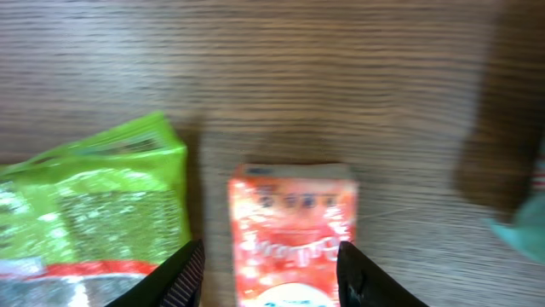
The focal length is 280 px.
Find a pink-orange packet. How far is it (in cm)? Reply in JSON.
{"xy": [292, 200], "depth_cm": 11.1}
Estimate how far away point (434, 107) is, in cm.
12.4
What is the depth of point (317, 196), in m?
0.109
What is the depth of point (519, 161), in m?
0.126
